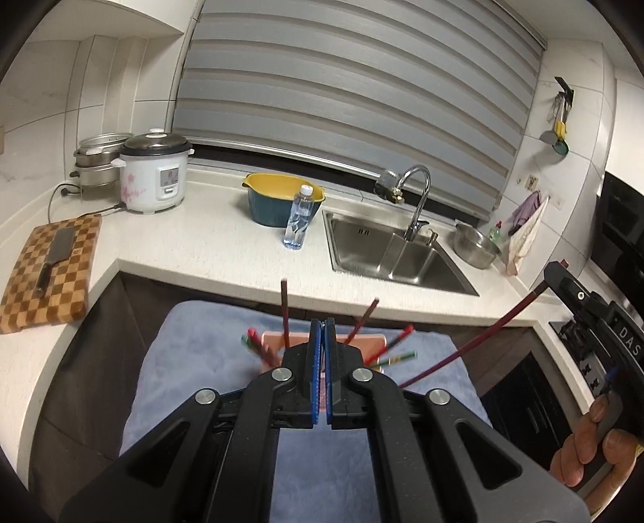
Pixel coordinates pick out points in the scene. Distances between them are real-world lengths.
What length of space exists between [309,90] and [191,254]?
0.76 metres

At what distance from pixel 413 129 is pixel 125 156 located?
1097mm

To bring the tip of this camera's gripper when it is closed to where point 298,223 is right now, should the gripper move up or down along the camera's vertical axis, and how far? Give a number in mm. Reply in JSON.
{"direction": "up", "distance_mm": 136}

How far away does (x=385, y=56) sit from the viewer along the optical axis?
2.404 ft

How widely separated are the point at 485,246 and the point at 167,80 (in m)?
1.67

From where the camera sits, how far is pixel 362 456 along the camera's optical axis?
12.24 inches

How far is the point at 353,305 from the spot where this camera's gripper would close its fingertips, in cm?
46.2

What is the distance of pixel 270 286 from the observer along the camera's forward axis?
0.55m

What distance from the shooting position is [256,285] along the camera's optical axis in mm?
538

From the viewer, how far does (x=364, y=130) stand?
0.92 m

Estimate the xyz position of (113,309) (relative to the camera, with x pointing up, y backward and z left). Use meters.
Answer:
(-0.127, -0.465, 0.544)

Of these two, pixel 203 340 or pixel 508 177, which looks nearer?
pixel 203 340

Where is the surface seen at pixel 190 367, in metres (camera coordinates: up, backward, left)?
(-0.194, -0.374, 0.239)

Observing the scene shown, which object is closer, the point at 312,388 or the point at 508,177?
the point at 312,388

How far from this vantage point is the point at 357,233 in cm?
104.5

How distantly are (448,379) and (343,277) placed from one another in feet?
1.24

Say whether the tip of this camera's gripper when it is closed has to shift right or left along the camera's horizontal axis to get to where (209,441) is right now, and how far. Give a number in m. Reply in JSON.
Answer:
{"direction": "left", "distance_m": 0.033}

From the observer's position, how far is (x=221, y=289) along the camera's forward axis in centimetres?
52.5

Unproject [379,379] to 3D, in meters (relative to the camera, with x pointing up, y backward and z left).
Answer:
(-0.041, -0.078, -0.020)

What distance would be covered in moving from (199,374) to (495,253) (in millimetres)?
1214

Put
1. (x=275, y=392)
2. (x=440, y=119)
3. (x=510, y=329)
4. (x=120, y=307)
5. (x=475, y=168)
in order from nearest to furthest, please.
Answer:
(x=275, y=392), (x=120, y=307), (x=510, y=329), (x=440, y=119), (x=475, y=168)

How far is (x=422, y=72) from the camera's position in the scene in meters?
0.77

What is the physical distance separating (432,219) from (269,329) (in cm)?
102.7

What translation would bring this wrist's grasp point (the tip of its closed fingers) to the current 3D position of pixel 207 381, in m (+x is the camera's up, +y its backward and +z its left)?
(-0.176, -0.233, 0.200)

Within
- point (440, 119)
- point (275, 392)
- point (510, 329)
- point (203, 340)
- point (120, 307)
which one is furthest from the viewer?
point (440, 119)

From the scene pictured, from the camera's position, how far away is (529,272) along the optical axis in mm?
880

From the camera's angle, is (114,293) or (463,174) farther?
(463,174)
